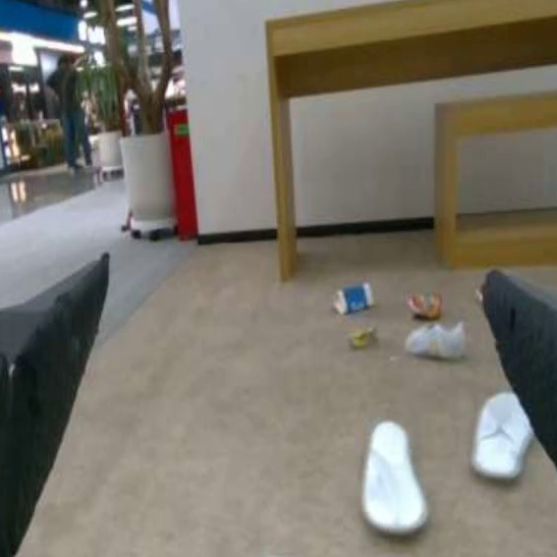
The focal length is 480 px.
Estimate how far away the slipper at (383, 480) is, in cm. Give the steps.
Actual span ≈ 8.3 cm
Edge pixels: (364, 486), (413, 472)
Apparent span = √((413 − 364)² + (486 − 472)²) = 51 px
Depth = focal length × actual span / apparent span = 480 × 8.3 / 51 = 78.1 cm
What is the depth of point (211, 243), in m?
2.415
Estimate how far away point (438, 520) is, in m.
0.717
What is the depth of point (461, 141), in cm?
211.6
